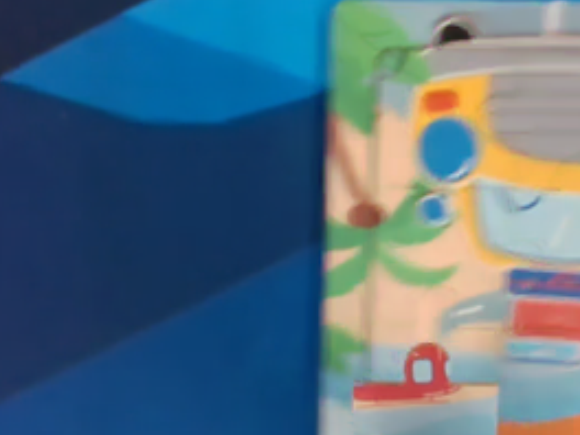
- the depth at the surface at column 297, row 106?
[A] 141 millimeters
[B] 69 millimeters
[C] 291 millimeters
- C
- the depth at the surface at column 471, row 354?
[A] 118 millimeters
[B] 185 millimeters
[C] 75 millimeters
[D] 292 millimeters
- D
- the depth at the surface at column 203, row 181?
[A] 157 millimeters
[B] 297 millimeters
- B
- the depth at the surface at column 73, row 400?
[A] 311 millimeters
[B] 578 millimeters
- A
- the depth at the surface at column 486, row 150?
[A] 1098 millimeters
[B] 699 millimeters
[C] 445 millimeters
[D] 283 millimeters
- D
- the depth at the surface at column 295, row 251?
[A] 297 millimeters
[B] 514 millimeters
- A
